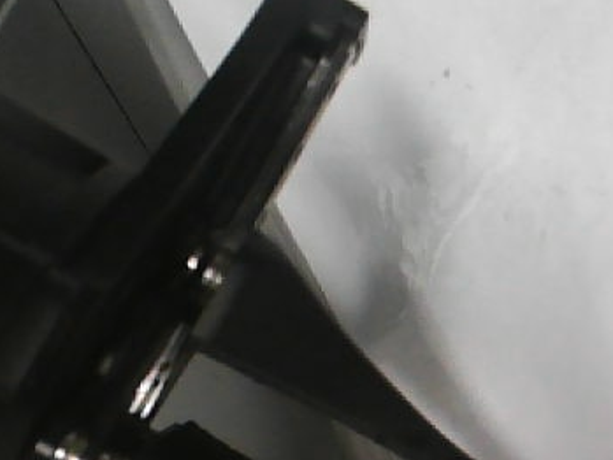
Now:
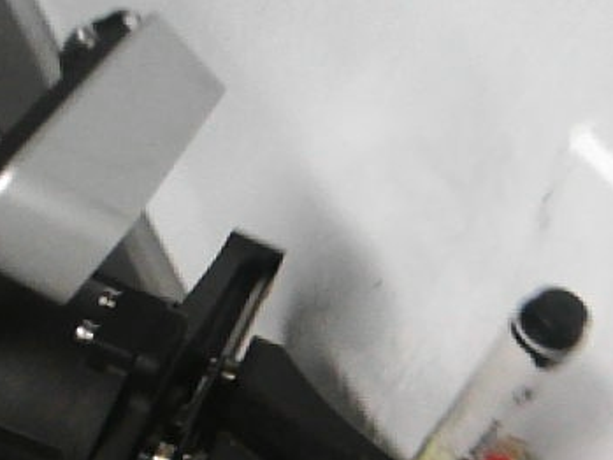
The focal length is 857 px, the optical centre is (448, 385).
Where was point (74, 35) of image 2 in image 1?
moved
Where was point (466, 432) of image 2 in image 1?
moved
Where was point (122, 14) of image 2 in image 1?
moved
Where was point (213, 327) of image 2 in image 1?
moved
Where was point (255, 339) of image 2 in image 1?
moved
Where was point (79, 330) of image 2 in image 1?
moved
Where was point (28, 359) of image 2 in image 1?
moved
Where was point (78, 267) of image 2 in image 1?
moved
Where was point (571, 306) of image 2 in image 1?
moved
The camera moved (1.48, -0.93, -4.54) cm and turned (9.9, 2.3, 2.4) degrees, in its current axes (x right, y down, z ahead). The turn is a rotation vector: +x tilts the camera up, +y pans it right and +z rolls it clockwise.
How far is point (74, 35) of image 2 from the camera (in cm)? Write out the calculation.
In image 1: it moved, so can't triangulate
Estimated depth ~ 16.5 cm
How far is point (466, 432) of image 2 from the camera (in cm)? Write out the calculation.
In image 1: it moved, so can't triangulate
Estimated depth ~ 21.3 cm
